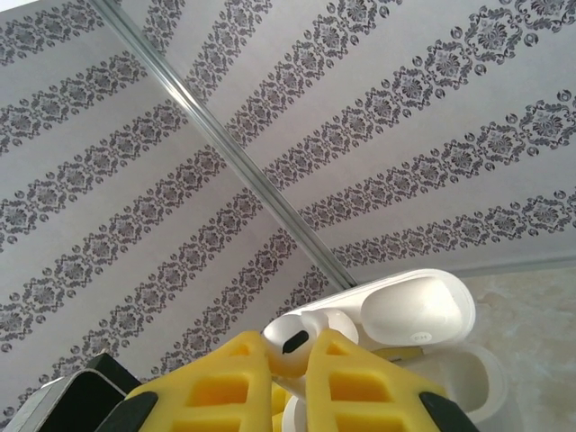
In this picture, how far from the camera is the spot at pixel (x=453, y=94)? ~19.3 inches
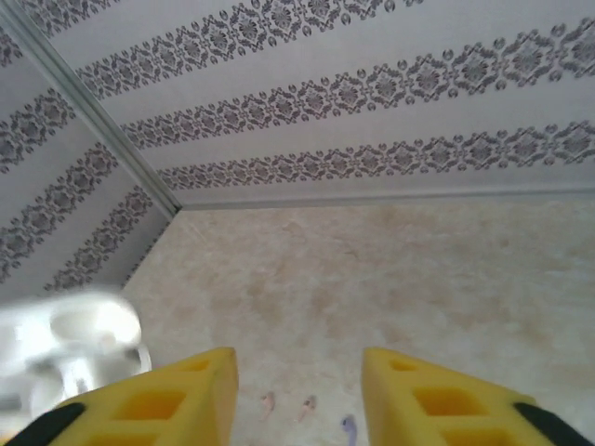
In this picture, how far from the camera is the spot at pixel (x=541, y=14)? ~16.1 inches
